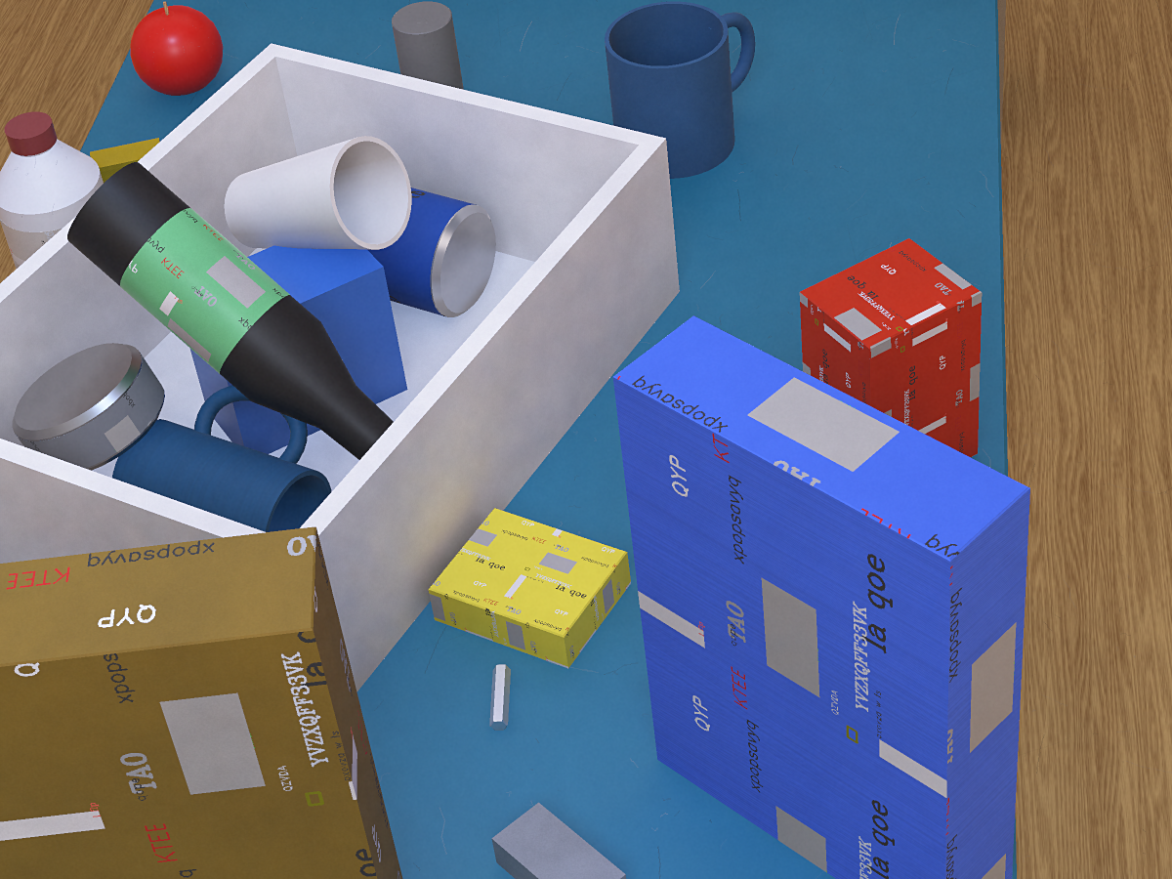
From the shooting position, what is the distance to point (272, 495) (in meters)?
1.26

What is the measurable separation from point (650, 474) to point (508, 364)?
0.910 ft

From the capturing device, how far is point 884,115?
5.234 feet

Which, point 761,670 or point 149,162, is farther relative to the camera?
point 149,162

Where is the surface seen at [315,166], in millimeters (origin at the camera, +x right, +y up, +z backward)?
(-158, 160, -1327)

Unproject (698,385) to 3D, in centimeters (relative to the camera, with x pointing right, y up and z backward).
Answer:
(4.9, 2.4, -99.5)

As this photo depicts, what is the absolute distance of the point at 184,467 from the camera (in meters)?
1.29

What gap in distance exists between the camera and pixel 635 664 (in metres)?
1.23

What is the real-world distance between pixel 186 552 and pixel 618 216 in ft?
1.69

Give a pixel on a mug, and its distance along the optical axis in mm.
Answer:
(681, 90), 1516 mm

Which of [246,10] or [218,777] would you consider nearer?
[218,777]

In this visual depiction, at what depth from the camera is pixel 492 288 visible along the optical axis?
4.879 ft

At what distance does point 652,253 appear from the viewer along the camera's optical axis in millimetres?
1419

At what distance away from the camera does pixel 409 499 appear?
4.040 feet

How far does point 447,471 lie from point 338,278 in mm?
160

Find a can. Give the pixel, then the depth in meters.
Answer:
[90, 406], 1.280 meters

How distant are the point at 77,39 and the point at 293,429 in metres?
2.15

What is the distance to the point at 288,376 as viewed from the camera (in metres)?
1.26

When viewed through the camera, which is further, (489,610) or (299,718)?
(489,610)
